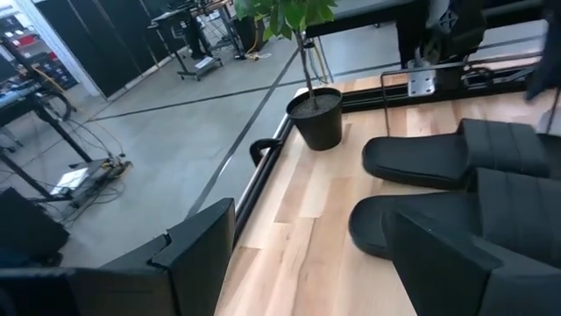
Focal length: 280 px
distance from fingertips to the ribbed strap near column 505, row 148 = 33.0 cm
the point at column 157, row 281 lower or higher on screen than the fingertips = lower
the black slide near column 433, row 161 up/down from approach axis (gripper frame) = 7.8 cm down
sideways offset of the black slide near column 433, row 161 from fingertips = 19.4 cm right
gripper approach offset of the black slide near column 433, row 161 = 26.6 cm
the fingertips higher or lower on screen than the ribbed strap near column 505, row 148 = lower
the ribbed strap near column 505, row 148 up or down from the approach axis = down
